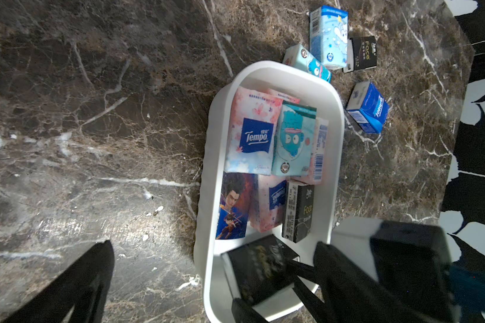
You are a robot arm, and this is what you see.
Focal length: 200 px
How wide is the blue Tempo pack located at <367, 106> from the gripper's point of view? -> roughly 75 mm
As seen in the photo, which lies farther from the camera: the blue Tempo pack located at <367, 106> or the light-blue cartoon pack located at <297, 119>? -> The blue Tempo pack is further away.
